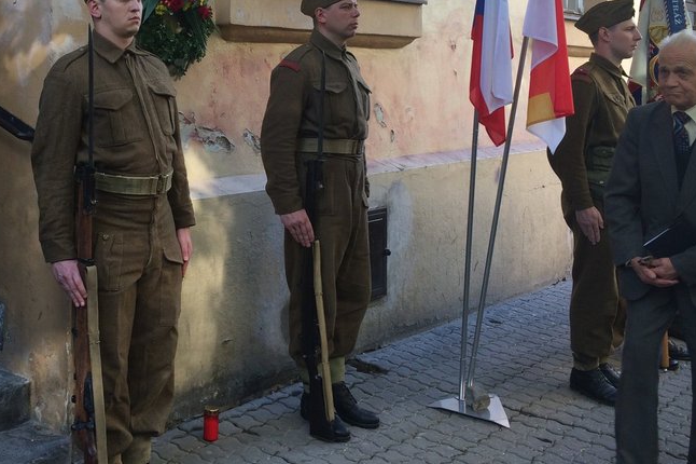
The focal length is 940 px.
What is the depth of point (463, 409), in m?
4.516
